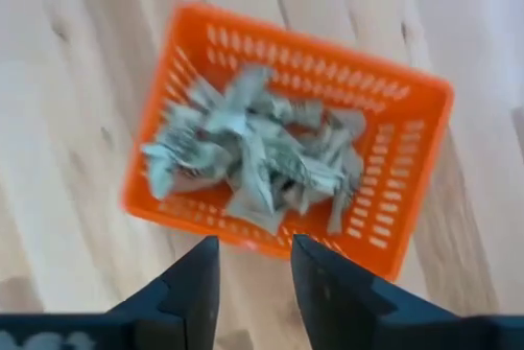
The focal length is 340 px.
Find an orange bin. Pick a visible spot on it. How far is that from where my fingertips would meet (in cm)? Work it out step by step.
Where the fingertips would meet: pixel (259, 250), depth ~ 11.0 cm
Orange bin: pixel (217, 41), depth ~ 19.2 cm
Forward = object depth - fingertip depth = 19.2 - 11.0 = 8.2 cm
Right of the fingertips ~ -1.6 cm
Down from the fingertips ~ -10.5 cm
Distance = sqrt(forward**2 + right**2 + down**2) = sqrt(8.2**2 + (-1.6)**2 + (-10.5)**2) = 13.4 cm
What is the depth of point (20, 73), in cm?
22.7
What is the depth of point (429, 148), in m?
0.18
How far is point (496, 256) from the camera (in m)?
0.24
